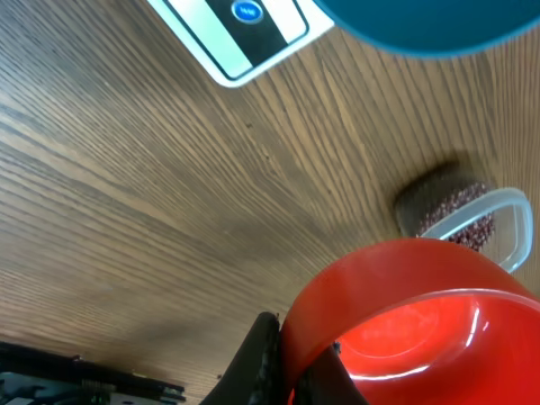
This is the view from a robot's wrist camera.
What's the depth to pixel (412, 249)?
About 8.6 centimeters.
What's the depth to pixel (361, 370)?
About 11.8 centimeters.
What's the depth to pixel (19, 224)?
About 26.8 centimeters.
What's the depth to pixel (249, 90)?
About 24.3 centimeters.
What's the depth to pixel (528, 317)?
About 9.4 centimeters.
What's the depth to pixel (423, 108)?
About 29.3 centimeters.
